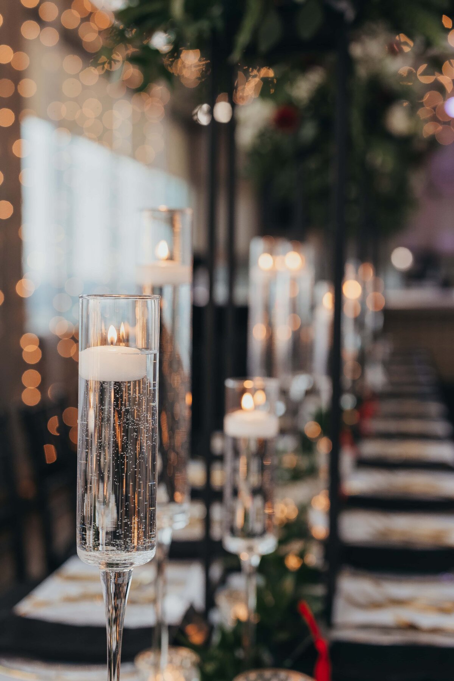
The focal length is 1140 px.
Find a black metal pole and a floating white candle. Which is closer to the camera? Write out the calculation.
Black metal pole: pixel (339, 298), depth ≈ 152.4 cm
Floating white candle: pixel (112, 361), depth ≈ 94.9 cm
Comparison: 94.9 < 152.4
Answer: floating white candle
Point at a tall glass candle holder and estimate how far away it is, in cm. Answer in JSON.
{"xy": [249, 480], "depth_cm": 129.6}
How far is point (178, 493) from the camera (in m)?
1.324
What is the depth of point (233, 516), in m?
1.287
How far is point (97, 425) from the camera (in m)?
0.956
